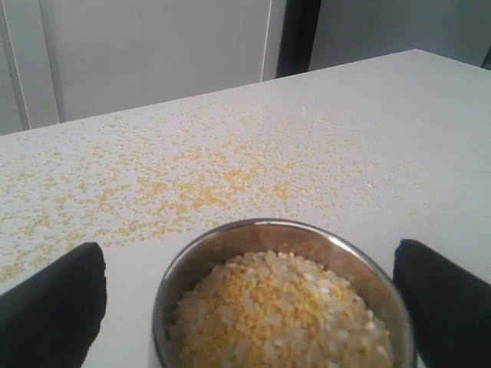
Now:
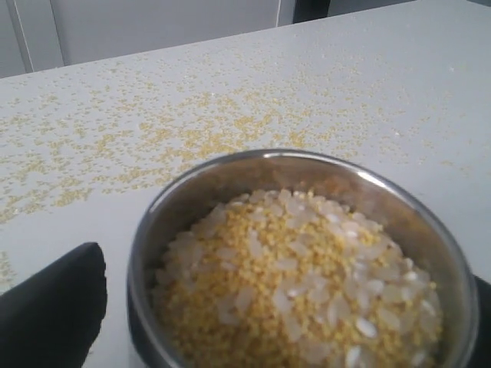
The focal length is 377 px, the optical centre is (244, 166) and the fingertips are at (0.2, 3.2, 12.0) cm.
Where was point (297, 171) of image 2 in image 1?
[280, 235]
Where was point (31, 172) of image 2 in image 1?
[38, 226]
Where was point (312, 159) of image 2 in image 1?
[294, 227]
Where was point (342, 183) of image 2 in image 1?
[317, 245]
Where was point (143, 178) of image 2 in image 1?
[140, 231]
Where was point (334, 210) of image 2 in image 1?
[311, 269]
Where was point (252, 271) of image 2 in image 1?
[247, 325]
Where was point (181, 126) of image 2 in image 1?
[175, 179]
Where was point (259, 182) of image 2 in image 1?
[249, 244]
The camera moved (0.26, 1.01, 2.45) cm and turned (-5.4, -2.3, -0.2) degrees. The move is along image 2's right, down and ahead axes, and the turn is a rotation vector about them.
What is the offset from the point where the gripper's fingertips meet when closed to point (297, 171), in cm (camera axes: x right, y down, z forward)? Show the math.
Match in image 1: (280, 235)
Lens distortion: small
Without the rotation = (280, 235) rotated by (5.4, 2.3, 0.2) degrees = (295, 199)
Disparity in y = 199 - 171 = 28 px
Pixels from centre = 199 - 166 = 33 px
Depth = (focal length * move down - pixels from centre * move ahead) / disparity = (377 * 1.01 - 33 * 2.45) / 28 = (380.77 - 80.85) / 28 = 299.92 / 28 = 10.7 cm
Right of the camera = (x - centre x) * depth / focal length = (297 - 244) * 10.7 / 377 = 1.5 cm
Down from the camera = (y - centre y) * depth / focal length = (171 - 166) * 10.7 / 377 = 0.1 cm
From the fingertips = (right, down, depth) - fingertips = (1.5, 0.1, 10.7) - (0.2, 3.2, 12.0) = (1.3, -3.1, -1.3) cm
Between the fingers? no
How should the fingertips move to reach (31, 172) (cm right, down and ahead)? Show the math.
Match in image 1: (38, 226)
Lens distortion: small
Without the rotation = (38, 226) rotated by (5.4, 2.3, 0.2) degrees = (59, 188)
Disparity in x = 59 - 31 = 28 px
Pixels from centre = 59 - 244 = -185 px
Depth = (focal length * move right - pixels from centre * move ahead) / disparity = (377 * 0.26 - (-185) * 2.45) / 28 = (98.02 - (-453.25)) / 28 = 551.27 / 28 = 19.7 cm
Right of the camera = (x - centre x) * depth / focal length = (31 - 244) * 19.7 / 377 = -11.1 cm
Down from the camera = (y - centre y) * depth / focal length = (172 - 166) * 19.7 / 377 = 0.3 cm
From the fingertips = (right, down, depth) - fingertips = (-11.1, 0.3, 19.7) - (0.2, 3.2, 12.0) = (-11.3, -2.9, 7.7) cm
Between the fingers? no
